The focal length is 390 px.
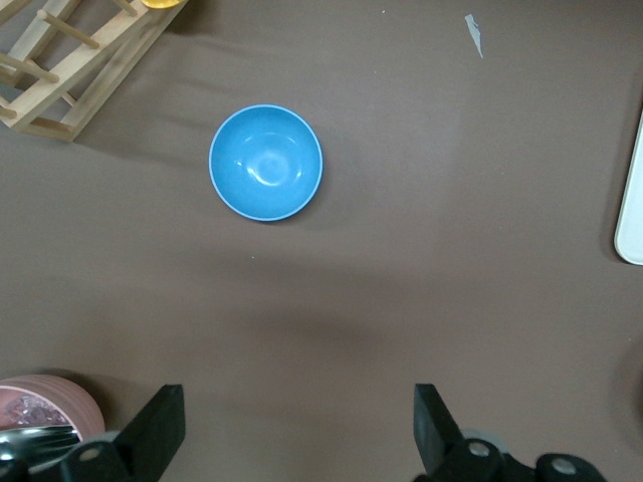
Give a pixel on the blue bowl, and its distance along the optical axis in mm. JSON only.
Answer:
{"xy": [266, 164], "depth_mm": 495}

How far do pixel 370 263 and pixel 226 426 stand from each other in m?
0.32

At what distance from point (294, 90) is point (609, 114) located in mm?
396

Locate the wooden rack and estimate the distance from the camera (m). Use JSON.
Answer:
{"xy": [70, 60], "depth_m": 0.430}

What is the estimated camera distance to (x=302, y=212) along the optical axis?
516mm

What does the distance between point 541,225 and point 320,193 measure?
0.29 m

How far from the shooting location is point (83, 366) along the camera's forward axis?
560 mm

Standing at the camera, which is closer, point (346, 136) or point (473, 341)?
point (346, 136)

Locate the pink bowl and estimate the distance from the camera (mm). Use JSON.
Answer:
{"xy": [60, 397], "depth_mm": 491}

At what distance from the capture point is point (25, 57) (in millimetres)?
487

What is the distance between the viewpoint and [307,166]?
48.4 centimetres

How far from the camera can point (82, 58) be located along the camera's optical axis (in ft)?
1.41

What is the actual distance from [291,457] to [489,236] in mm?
423

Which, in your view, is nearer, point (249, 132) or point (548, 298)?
point (249, 132)

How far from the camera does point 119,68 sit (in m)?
0.48

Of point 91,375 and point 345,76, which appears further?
point 91,375

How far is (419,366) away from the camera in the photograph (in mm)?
541

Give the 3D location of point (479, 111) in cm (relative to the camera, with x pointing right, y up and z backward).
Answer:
(19.6, 16.9, -48.9)

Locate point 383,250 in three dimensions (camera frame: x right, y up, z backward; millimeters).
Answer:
(78, -7, -519)

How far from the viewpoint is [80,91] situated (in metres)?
0.50
